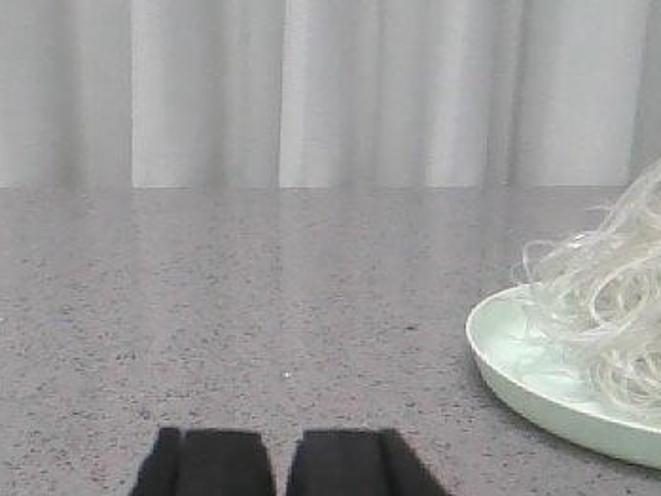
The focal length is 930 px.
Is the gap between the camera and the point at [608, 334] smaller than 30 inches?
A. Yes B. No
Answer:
A
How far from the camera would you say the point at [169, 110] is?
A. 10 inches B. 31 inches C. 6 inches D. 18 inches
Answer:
B
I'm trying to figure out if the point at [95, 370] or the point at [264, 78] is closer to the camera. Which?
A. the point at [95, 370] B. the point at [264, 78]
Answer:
A
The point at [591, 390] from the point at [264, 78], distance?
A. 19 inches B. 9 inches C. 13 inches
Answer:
A
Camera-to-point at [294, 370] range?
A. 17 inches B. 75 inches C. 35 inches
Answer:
A
